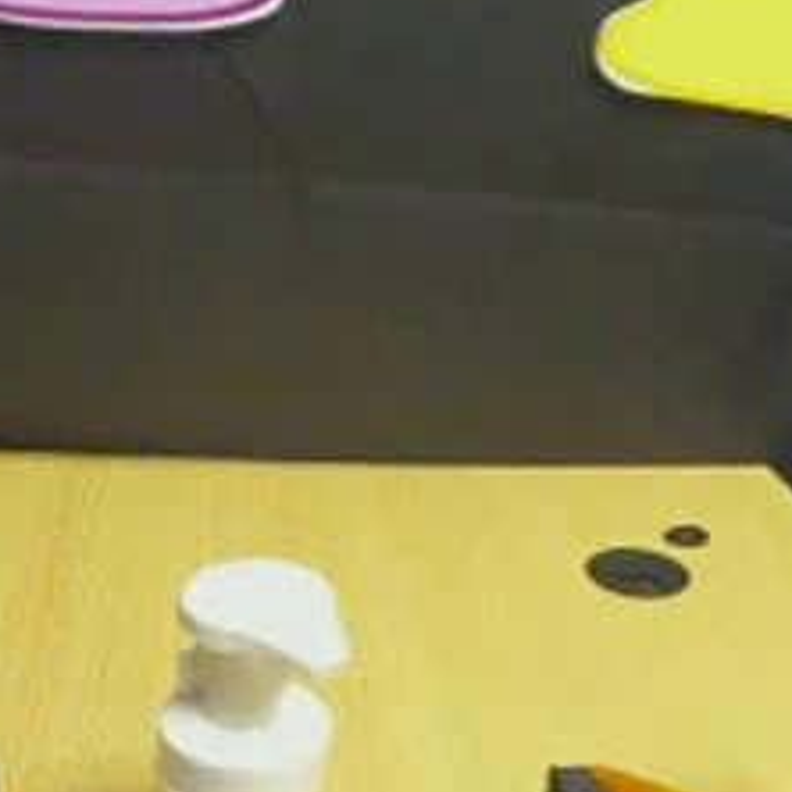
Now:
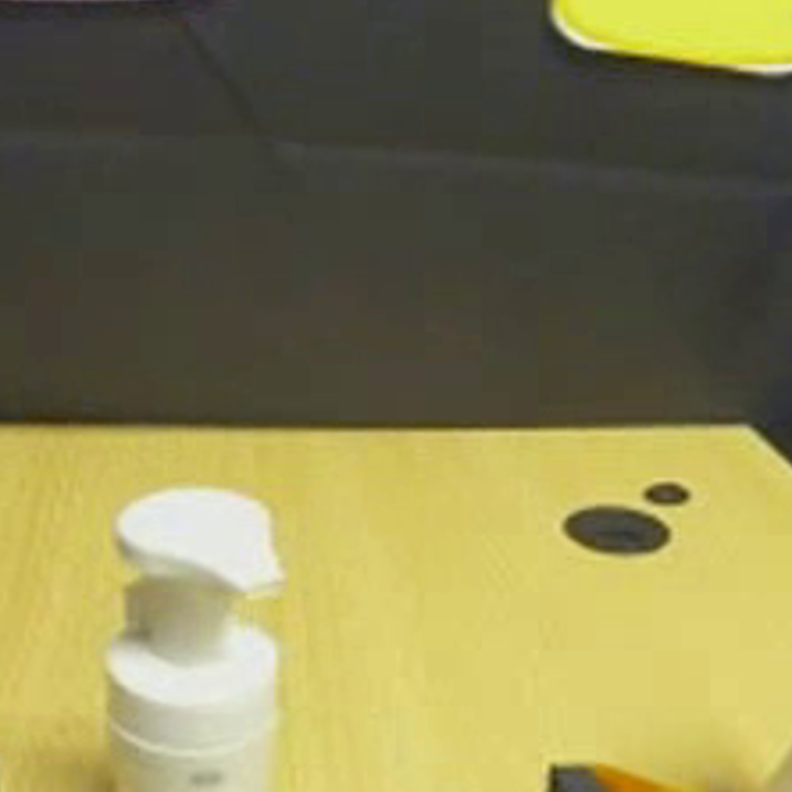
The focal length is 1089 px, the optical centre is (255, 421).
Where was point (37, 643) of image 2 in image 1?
[64, 679]
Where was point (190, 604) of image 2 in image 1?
[247, 673]
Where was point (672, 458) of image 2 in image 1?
[692, 499]
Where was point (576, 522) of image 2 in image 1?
[596, 563]
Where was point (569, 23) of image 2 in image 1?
[611, 64]
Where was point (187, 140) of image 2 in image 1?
[223, 174]
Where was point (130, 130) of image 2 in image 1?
[166, 161]
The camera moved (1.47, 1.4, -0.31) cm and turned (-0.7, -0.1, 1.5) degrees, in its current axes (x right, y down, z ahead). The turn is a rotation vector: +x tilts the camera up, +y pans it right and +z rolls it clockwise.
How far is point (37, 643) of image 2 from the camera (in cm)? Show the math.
Same point in image 1: (64, 679)
Lens distortion: too large to triangulate
Depth ~ 42.7 cm
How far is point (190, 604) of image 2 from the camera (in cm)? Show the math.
Same point in image 1: (247, 673)
Lens distortion: too large to triangulate
Depth ~ 25.4 cm
